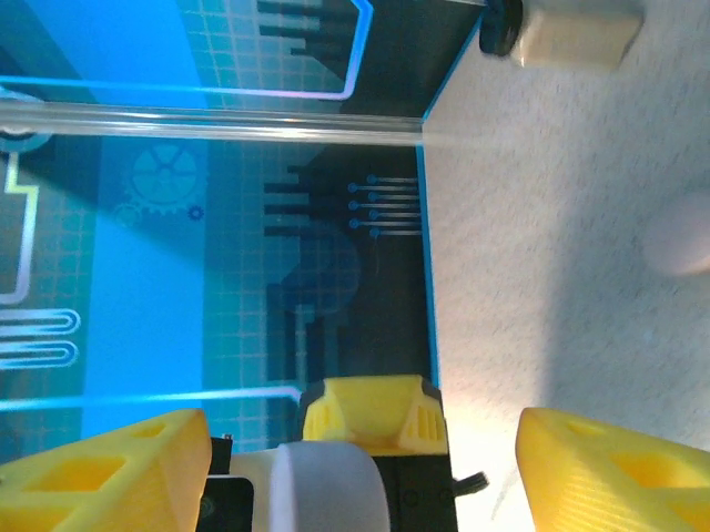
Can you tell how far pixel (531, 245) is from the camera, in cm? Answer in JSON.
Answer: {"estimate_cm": 46}
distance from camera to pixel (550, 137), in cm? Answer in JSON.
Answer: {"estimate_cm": 42}
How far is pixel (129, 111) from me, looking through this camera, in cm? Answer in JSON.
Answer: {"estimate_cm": 80}
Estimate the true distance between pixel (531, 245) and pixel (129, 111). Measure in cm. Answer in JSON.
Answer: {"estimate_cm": 75}
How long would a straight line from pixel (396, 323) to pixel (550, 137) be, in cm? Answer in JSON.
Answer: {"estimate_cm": 47}
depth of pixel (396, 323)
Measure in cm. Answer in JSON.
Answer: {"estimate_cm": 82}
